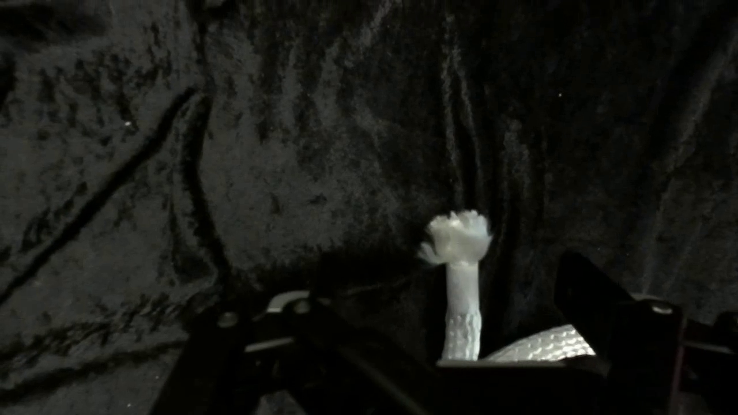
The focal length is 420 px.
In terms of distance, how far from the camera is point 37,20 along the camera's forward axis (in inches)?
6.82

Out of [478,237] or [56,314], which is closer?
[478,237]

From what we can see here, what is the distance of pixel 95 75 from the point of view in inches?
6.92

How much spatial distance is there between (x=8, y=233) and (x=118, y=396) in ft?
0.27

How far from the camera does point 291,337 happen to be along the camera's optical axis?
108 millimetres

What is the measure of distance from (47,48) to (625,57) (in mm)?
254

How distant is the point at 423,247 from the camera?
14.7 cm

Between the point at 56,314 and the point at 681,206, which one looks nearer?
the point at 56,314

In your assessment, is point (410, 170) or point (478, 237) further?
point (410, 170)

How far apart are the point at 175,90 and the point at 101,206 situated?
2.25 inches

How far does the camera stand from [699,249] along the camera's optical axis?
204 mm

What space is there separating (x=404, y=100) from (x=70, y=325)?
0.17 m

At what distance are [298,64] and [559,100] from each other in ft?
0.40

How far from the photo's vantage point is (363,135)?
18.8 centimetres

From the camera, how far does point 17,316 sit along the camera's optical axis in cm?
17.3

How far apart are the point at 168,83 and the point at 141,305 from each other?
0.09 metres

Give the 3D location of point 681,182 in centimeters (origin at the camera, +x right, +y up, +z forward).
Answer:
(14.8, 1.3, 20.2)

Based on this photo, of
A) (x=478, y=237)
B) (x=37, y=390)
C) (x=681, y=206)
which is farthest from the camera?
(x=681, y=206)

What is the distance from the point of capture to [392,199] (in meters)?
0.19

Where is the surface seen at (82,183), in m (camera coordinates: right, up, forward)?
(-0.120, 0.011, 0.176)

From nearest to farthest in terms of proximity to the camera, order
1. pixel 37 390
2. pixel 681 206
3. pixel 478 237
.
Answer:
1. pixel 478 237
2. pixel 37 390
3. pixel 681 206

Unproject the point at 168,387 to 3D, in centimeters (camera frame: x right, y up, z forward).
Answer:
(-4.1, -3.6, 8.6)

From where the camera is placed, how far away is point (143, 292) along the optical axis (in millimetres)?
178
